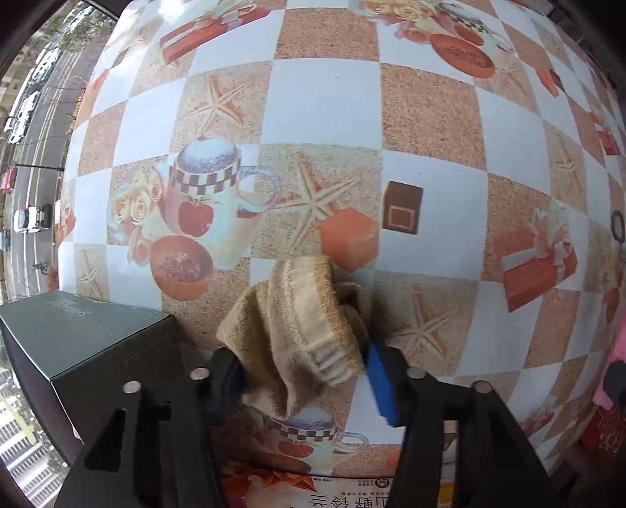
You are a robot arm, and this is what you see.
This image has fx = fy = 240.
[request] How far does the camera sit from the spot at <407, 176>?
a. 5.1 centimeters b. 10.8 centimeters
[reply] b
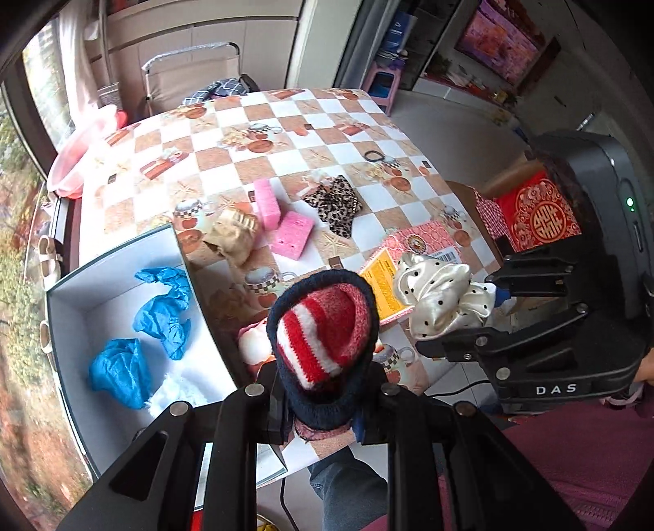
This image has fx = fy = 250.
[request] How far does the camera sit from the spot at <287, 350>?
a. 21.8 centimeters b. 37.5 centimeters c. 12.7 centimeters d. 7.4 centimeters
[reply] d
